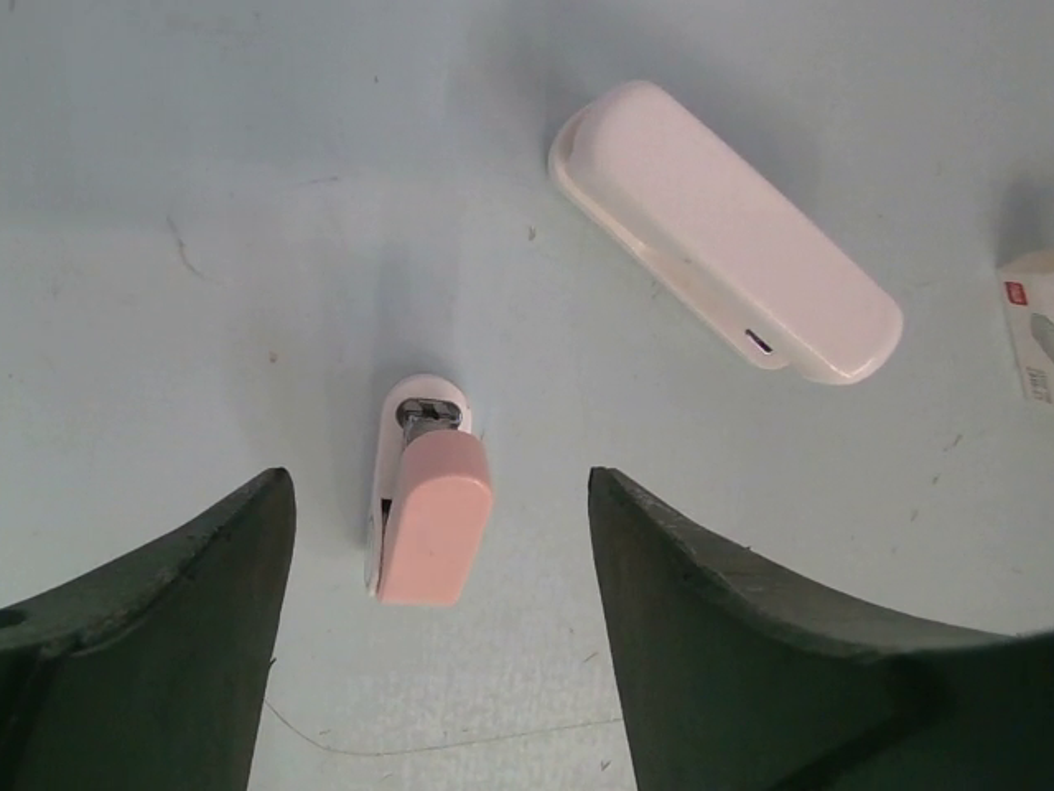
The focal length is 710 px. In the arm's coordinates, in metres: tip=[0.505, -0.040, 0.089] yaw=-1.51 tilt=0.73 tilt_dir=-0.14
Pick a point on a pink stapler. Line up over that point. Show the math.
Pink stapler: at (430, 498)
Spot straight below the gripper: (424, 457)
Gap right in the image ≈ 0.001 m
Gap up in the image ≈ -0.009 m
Image right, in the arm's axes = (cos(yaw), sin(yaw)) = (cos(-1.51), sin(-1.51)) = (0.061, -0.998)
Image up, in the arm's axes = (-sin(yaw), cos(yaw)) = (0.998, 0.061)
Move = gap right × image right + gap up × image up = 0.001 × (0.061, -0.998) + (-0.009) × (0.998, 0.061) = (-0.009, -0.002) m
New position = tip + move = (0.505, -0.040) + (-0.009, -0.002) = (0.496, -0.042) m
Distance to move = √((-0.009)² + (-0.002)²) = 0.009 m
Lined up before the move (within 0.02 m)? 0.009 < 0.02, so yes
